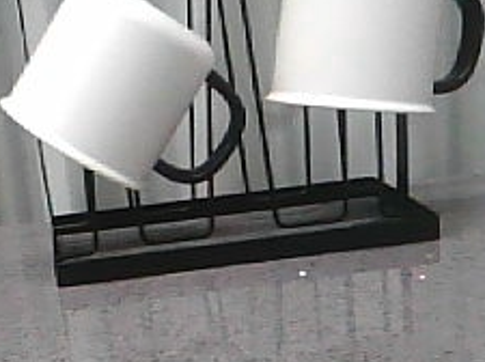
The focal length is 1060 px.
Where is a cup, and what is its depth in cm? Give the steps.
Position in the image: (104, 91)
Edges: (90, 170), (178, 24)
Size in pixels = √((178 - 90)² + (170 - 24)²) = 170 px
Real size ≈ 8.7 cm
Distance from the camera = focal length · real size / size in pixels = 1060 · 8.7 / 170 = 54.2 cm
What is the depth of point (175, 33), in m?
0.55
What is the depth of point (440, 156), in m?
0.79
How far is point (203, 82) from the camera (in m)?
0.58
